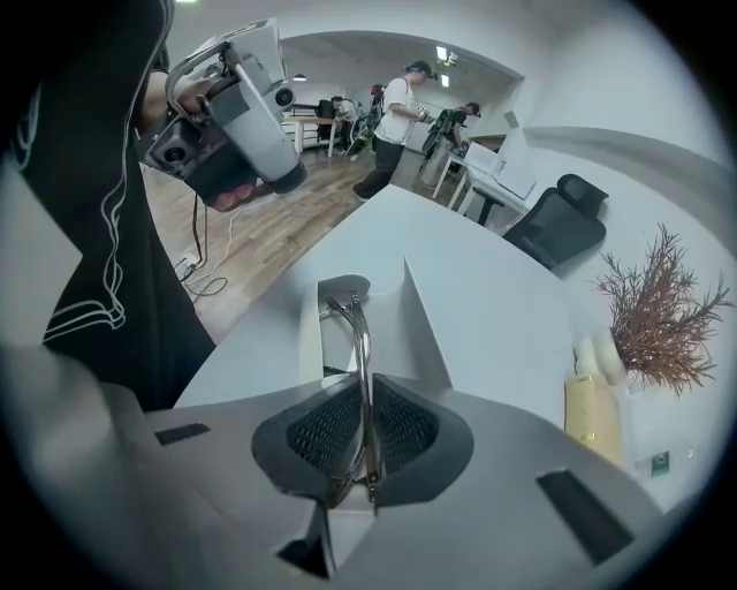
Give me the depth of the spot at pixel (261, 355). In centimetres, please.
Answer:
Approximately 11.8 centimeters.
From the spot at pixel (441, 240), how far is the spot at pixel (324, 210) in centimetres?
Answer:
Approximately 168.4 centimeters.
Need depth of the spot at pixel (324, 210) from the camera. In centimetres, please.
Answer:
Approximately 168.0 centimeters.
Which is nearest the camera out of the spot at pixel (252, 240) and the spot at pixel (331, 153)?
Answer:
The spot at pixel (252, 240).
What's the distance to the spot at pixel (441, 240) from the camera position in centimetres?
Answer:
Approximately 28.4 centimeters.
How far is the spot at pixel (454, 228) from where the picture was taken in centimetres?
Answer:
Approximately 32.7 centimeters.
